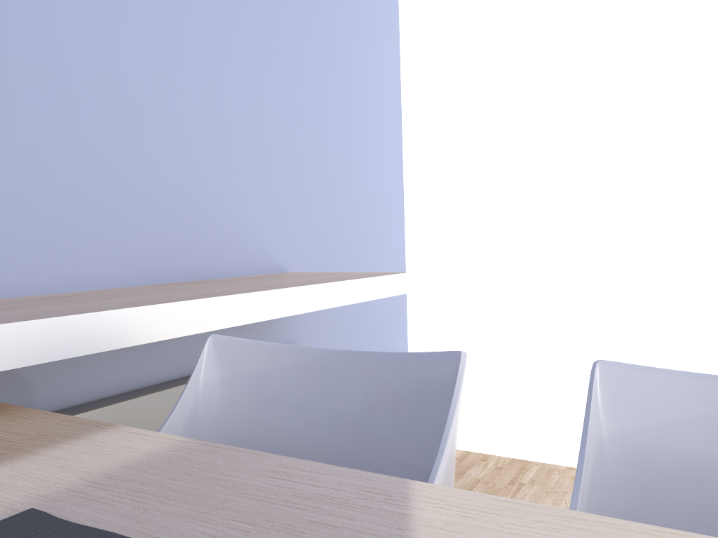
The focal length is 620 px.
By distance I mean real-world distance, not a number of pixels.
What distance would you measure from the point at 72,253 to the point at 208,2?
2.78ft

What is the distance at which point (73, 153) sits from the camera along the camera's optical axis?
141 cm

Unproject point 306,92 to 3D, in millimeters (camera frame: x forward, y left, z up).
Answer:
(2189, 184, 623)

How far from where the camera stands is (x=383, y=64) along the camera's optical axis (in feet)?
8.76

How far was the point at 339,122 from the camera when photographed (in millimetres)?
2372

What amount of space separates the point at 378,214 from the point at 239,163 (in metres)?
0.87

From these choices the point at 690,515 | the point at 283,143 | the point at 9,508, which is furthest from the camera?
the point at 283,143

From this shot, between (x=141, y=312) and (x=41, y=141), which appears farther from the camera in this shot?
(x=41, y=141)

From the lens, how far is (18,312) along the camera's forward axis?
969 mm

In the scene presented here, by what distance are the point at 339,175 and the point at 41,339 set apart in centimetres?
162

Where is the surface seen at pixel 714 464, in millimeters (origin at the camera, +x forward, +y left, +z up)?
(665, -380, -210)

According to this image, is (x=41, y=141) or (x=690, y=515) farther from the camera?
(x=41, y=141)

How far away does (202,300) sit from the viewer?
112 centimetres

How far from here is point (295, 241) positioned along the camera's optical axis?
2.13m

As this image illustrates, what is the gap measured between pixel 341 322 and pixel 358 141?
727 mm

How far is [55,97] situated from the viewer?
137cm

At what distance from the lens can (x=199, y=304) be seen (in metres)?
1.11

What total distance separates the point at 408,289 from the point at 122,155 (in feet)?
2.82

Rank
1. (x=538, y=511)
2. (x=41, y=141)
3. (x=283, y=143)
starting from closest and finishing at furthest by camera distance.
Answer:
1. (x=538, y=511)
2. (x=41, y=141)
3. (x=283, y=143)

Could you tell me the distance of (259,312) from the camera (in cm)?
125

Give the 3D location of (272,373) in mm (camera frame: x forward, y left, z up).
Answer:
(978, 136, -165)

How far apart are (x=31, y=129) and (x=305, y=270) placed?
3.40 ft

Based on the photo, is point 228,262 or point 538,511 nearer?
point 538,511
